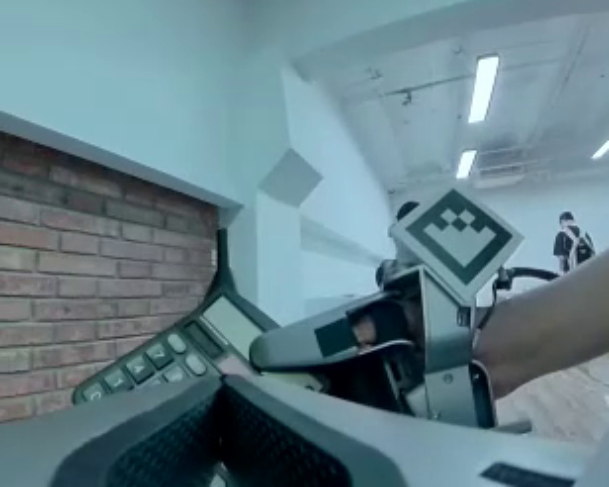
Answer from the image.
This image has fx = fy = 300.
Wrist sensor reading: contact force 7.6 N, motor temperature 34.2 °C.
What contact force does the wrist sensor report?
7.6 N
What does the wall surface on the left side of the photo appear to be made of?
Reddish-brown brick
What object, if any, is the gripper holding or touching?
A calculator
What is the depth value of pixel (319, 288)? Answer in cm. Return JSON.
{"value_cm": 237.3}
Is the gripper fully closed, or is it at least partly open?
The gripper is at least partly open.
